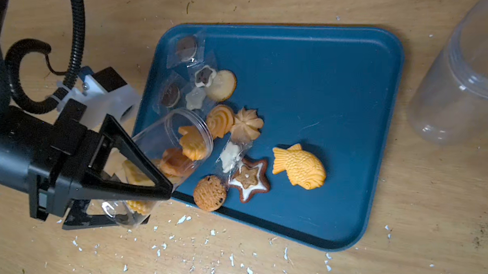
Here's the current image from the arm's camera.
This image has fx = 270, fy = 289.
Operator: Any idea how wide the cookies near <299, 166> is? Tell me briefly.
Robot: Best guess: 33 millimeters.
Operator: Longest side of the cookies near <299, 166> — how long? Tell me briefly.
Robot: I make the cookies near <299, 166> about 61 millimeters.
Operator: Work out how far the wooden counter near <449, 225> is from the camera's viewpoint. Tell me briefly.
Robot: 243 millimeters from the camera.
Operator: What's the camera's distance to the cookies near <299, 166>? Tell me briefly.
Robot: It's 284 millimeters away.
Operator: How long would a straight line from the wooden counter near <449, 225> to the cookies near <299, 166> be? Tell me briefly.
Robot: The distance is about 137 millimeters.
